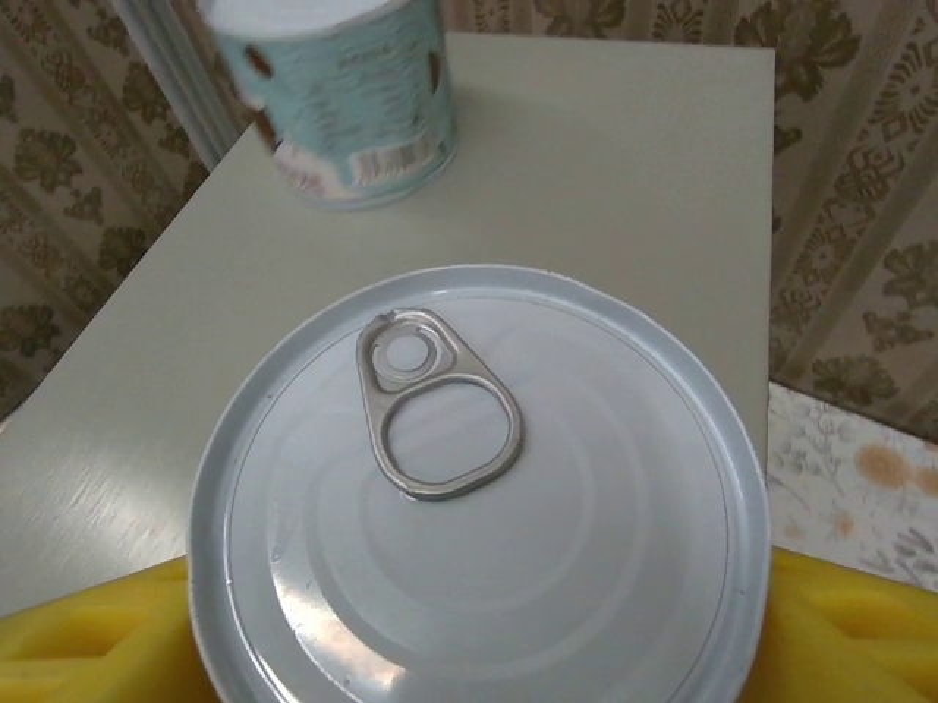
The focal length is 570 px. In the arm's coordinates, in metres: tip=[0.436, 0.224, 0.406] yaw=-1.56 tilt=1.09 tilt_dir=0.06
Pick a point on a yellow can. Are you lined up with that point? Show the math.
Yellow can: pixel (484, 485)
Where the gripper would land if lowered straight down: (480, 568)
Gap right in the picture ≈ 0.003 m
Gap up in the picture ≈ 0.004 m
Picture right, in the arm's axes = (cos(yaw), sin(yaw)) = (cos(-1.56), sin(-1.56)) = (0.011, -1.000)
Picture up, in the arm's axes = (-sin(yaw), cos(yaw)) = (1.000, 0.011)
Move = gap right * picture right + gap up * picture up = 0.003 * (0.011, -1.000) + 0.004 * (1.000, 0.011) = (0.004, -0.003) m
Target = tip + move = (0.436, 0.224) + (0.004, -0.003) = (0.440, 0.221) m
Length of the move = sqrt(0.004^2 + (-0.003)^2) = 0.005 m
Lined up (within 0.02 m)? 0.005 < 0.02, so yes
